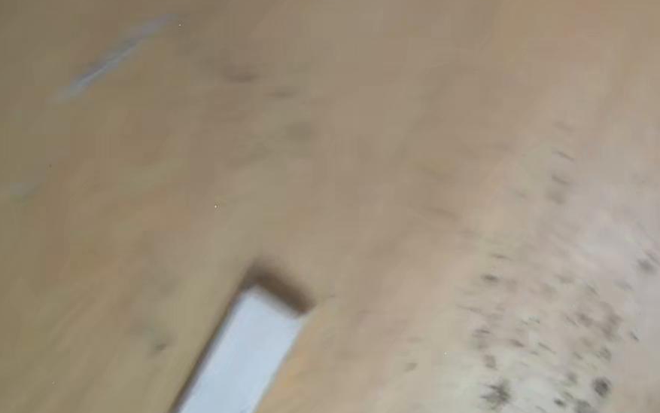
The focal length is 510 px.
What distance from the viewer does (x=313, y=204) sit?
0.823 feet

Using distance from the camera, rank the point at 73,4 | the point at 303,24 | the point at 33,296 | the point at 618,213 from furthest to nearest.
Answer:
the point at 33,296 → the point at 73,4 → the point at 303,24 → the point at 618,213

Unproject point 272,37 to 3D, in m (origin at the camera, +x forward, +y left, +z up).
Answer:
(0.245, 0.024, 0.074)

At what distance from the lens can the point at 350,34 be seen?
9.22 inches

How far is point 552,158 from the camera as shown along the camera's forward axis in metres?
0.215

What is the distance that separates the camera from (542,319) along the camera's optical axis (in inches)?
8.90

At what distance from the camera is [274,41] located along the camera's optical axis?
0.245 metres

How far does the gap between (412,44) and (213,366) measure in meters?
0.168

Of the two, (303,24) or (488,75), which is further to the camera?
(303,24)

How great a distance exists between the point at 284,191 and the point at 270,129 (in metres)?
0.028

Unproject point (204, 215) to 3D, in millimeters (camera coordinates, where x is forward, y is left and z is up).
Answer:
(267, 56, -3)

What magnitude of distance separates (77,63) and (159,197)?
0.070 m

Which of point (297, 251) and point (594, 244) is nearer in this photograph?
point (594, 244)

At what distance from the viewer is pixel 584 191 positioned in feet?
0.696

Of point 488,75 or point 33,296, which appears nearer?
point 488,75

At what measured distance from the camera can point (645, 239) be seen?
20.7 centimetres

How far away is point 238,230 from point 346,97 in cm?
8.0

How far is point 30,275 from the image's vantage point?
0.298 m

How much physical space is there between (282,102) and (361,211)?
0.197ft

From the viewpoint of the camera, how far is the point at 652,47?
19.5cm

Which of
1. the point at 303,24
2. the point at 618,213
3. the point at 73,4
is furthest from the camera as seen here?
the point at 73,4

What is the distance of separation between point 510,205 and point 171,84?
168 millimetres

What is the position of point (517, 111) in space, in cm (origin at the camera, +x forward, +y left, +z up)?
(21.6, -8.5, 4.1)
